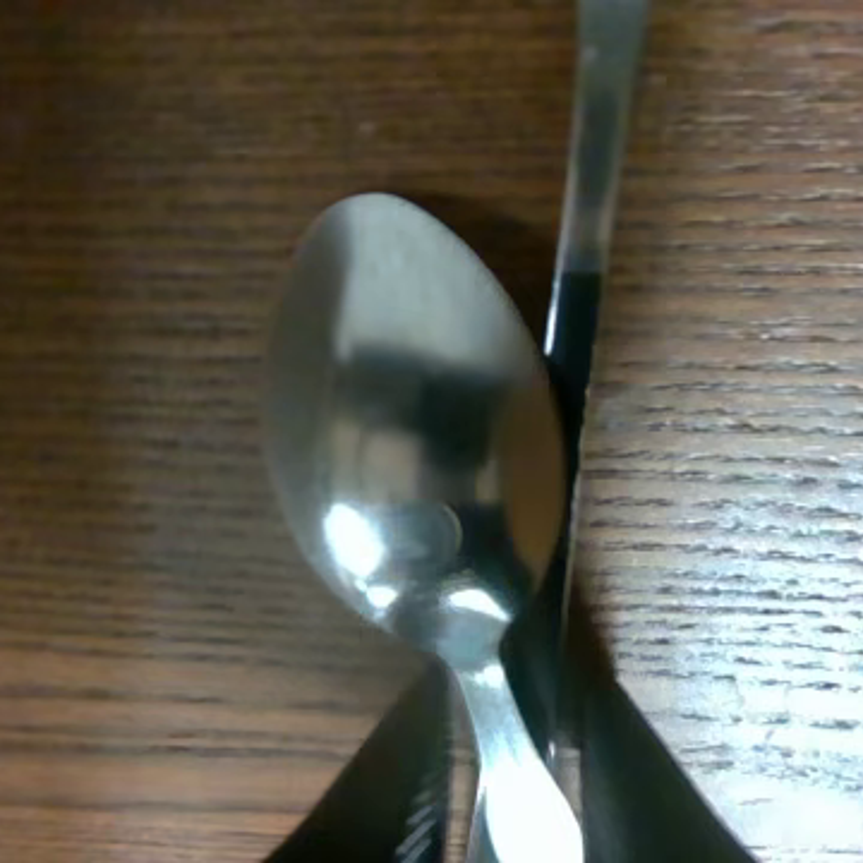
Q: Please say distance from gripper finger tip until the spoon at x=408, y=408. Measure in millimetres. A rough figure will do.
A: Approx. 43 millimeters
